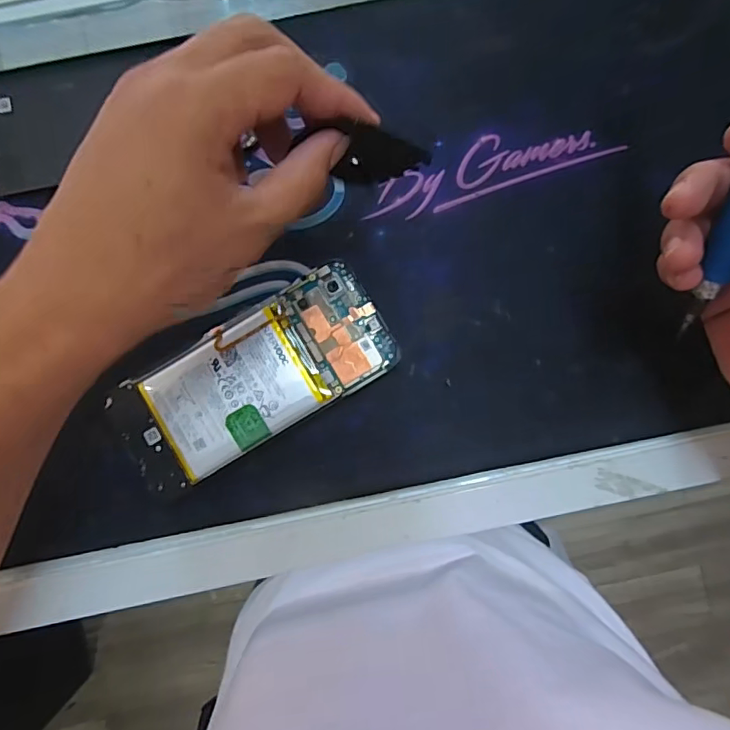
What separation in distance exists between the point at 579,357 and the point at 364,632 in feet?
0.642

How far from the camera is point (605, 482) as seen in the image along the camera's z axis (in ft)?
1.012

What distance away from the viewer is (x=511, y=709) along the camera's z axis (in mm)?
200

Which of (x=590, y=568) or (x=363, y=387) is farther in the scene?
(x=590, y=568)

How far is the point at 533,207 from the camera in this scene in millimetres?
317

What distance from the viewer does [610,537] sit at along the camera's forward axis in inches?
53.97

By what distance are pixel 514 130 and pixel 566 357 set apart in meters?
0.142

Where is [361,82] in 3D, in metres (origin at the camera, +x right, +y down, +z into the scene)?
(-0.002, -0.174, 0.323)

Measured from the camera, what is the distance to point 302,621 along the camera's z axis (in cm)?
29.0

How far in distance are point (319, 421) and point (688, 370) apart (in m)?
0.215

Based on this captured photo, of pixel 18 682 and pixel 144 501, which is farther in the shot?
pixel 18 682

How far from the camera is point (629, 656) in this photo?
30.1 centimetres

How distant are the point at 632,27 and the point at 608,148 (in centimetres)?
8.4

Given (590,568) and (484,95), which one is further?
(590,568)

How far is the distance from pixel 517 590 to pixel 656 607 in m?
1.340

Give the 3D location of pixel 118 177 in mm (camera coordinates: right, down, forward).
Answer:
(-84, -64, 179)

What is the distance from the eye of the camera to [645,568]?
4.461 feet

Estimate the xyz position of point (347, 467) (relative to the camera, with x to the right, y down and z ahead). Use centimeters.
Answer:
(-1.0, 6.0, 30.8)

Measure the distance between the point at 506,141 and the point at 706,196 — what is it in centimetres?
13.5

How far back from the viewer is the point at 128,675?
1.356 meters

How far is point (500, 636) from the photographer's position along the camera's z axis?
24.4 centimetres
